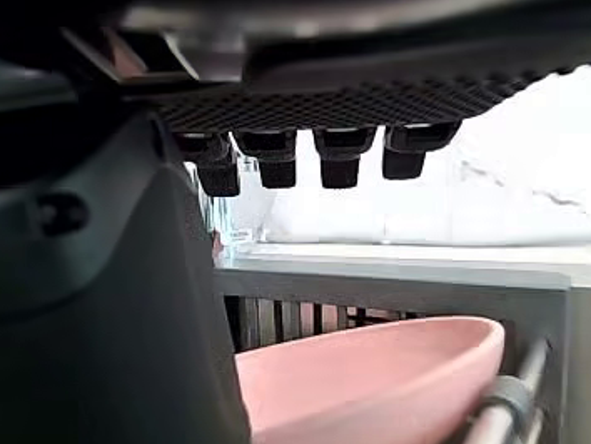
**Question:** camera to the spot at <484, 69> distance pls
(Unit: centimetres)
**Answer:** Approx. 6.3 cm.

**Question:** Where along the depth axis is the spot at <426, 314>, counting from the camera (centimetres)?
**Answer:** Approx. 24.2 cm.

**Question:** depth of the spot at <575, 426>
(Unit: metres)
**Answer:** Approx. 0.202 m.

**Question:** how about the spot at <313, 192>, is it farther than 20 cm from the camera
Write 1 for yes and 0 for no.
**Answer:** 1

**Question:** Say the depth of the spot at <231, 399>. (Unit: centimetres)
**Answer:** Approx. 6.8 cm.

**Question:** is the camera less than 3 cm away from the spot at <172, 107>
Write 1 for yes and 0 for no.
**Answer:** 0

